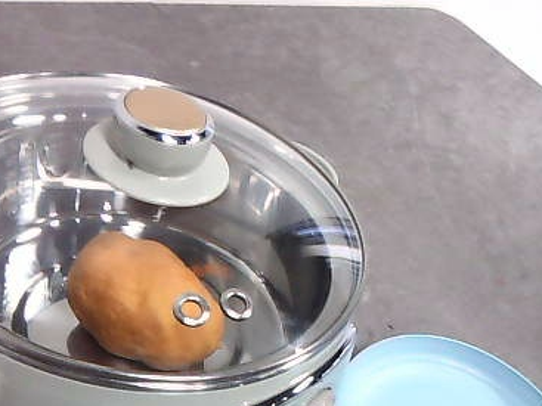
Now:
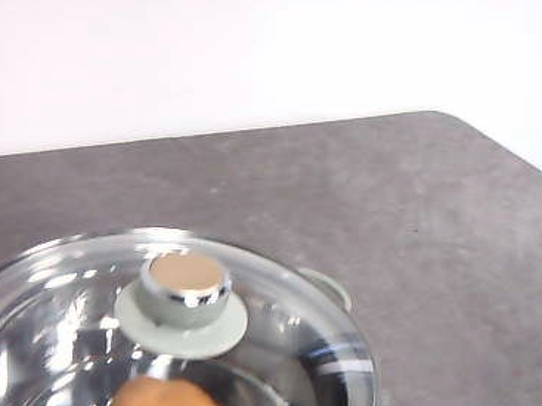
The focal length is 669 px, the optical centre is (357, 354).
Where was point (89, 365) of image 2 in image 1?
[55, 222]
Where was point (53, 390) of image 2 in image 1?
[17, 242]
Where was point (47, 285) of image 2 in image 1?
[12, 123]
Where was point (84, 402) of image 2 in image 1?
[49, 259]
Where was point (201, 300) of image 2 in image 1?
[180, 140]
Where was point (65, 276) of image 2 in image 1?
[31, 117]
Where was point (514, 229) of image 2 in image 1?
[508, 140]
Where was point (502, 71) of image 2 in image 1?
out of view
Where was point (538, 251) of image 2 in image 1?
[530, 165]
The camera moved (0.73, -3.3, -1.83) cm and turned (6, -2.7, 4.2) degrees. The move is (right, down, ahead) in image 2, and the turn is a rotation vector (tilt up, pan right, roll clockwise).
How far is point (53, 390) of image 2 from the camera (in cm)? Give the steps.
In image 1: (17, 242)
Lens distortion: small
Corrected for the turn = (17, 242) rotated by (-6, 2.7, -4.2) degrees = (54, 338)
Disparity in y = 338 - 390 = -52 px
Pixels from centre = 338 - 354 = -16 px
Depth = (focal length · move down - pixels from centre · move ahead) / disparity = (669 · (-3.3) - (-16) · (-1.83)) / (-52) = (-2207.7 - 29.28) / (-52) = -2236.98 / (-52) = 43.0 cm
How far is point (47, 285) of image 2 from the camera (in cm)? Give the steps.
In image 1: (12, 123)
Lens distortion: small
Corrected for the turn = (12, 123) rotated by (-6, 2.7, -4.2) degrees = (47, 226)
Disparity in y = 226 - 285 = -59 px
Pixels from centre = 226 - 354 = -128 px
Depth = (focal length · move down - pixels from centre · move ahead) / disparity = (669 · (-3.3) - (-128) · (-1.83)) / (-59) = (-2207.7 - 234.24) / (-59) = -2441.94 / (-59) = 41.4 cm
